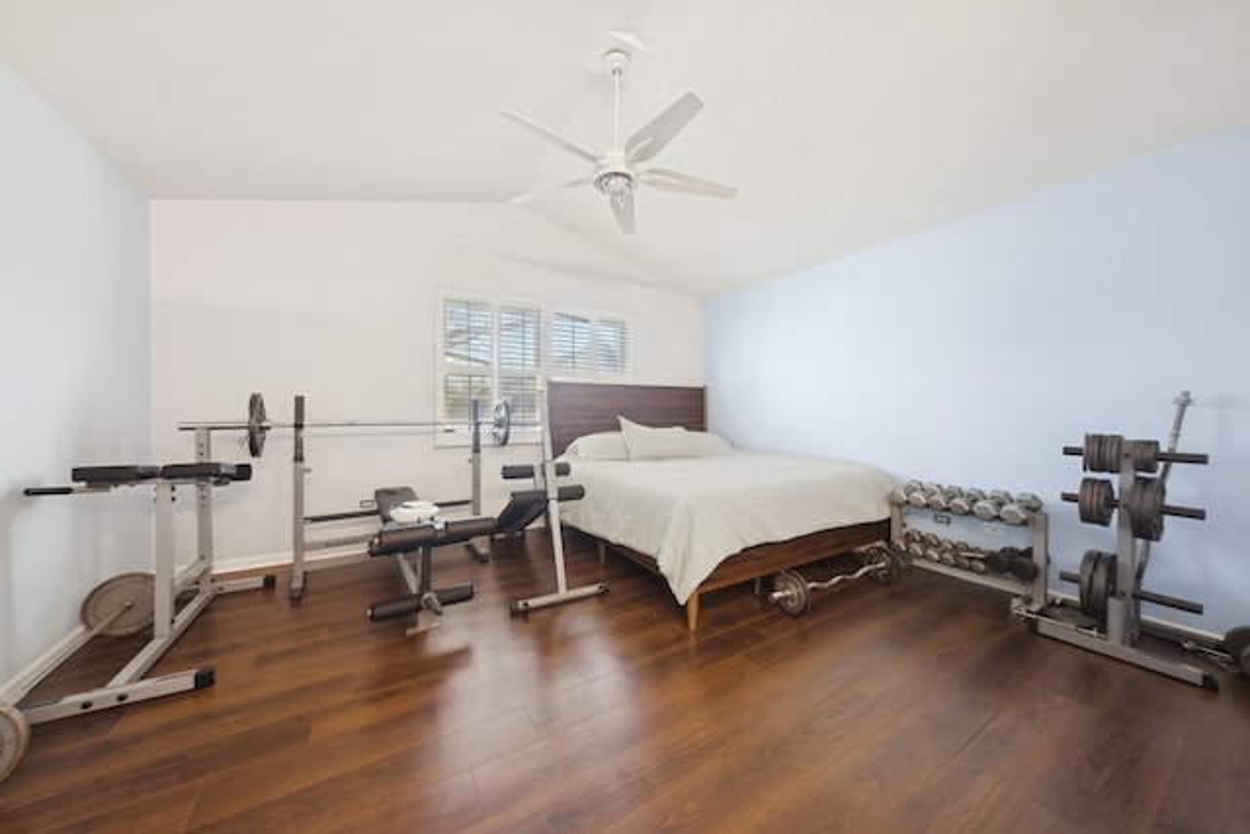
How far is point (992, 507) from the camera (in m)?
2.729
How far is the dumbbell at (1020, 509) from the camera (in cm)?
261.0
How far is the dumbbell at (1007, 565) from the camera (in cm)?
258.2
